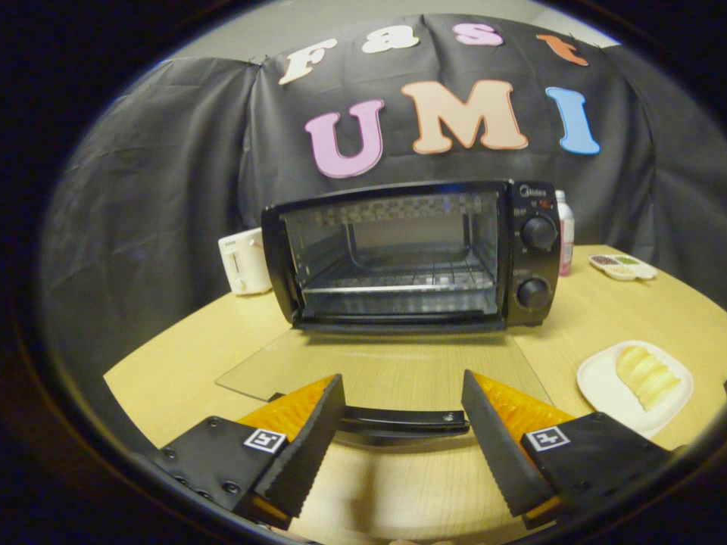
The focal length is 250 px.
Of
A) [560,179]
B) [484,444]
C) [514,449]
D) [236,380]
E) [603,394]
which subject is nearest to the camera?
[514,449]

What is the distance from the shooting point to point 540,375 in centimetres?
17.6

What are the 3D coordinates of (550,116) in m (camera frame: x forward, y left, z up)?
(0.437, -0.521, 0.567)

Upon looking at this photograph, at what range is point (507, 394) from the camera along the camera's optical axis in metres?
0.094

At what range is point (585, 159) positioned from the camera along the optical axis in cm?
45.1

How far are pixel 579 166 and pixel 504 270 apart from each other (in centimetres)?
66.5

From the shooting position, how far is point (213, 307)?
544 mm

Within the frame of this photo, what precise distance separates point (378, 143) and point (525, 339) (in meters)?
0.717

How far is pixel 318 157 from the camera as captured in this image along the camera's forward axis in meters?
0.765

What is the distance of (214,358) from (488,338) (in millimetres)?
396

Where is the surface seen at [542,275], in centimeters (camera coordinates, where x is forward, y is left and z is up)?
(21.8, -19.2, -0.2)

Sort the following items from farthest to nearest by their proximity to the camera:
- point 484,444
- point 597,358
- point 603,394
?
point 597,358
point 603,394
point 484,444

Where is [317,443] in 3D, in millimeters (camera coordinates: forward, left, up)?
(83, 25, -85)

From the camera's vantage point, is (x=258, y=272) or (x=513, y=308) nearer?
(x=513, y=308)

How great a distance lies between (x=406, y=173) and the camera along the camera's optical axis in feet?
2.228

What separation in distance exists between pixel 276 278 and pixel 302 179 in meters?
0.649

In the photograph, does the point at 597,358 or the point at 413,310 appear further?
the point at 413,310

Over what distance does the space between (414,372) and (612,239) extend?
34.08 inches

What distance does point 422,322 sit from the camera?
28.2cm

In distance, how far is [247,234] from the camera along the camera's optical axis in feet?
1.730

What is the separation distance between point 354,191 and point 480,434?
26.5 centimetres

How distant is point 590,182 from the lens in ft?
1.567

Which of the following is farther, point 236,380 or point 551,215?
point 236,380
